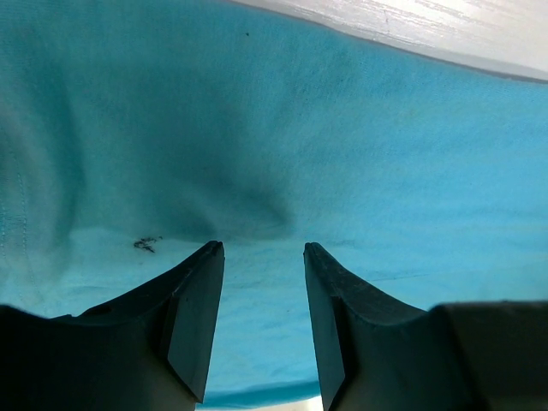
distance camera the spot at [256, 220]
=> 15.6cm.
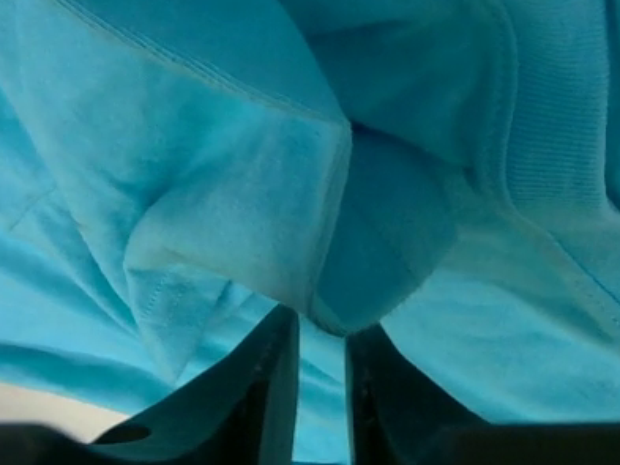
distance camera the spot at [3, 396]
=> 40.8cm.
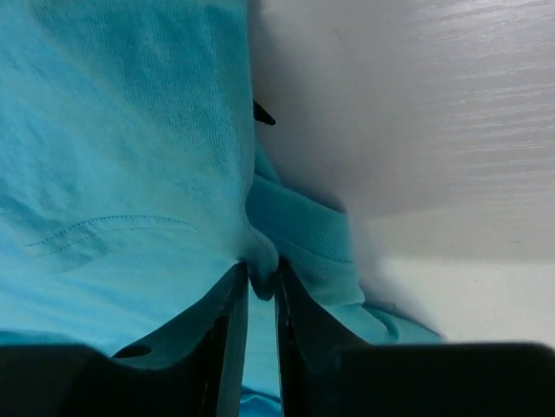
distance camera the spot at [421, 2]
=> 8.8cm.
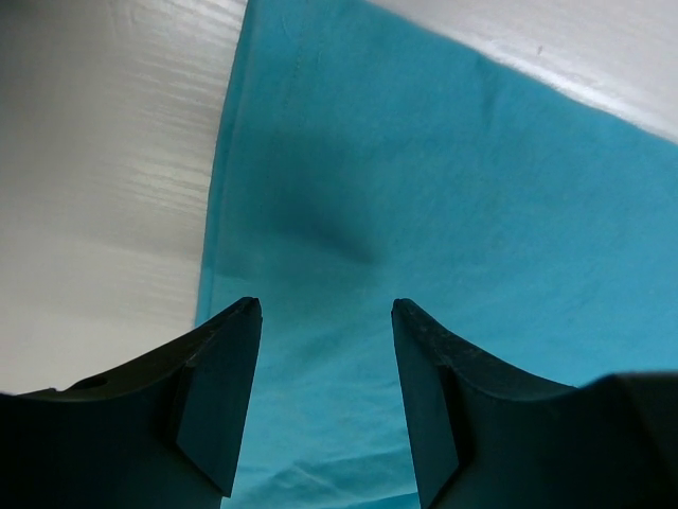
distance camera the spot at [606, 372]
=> 20.0cm.
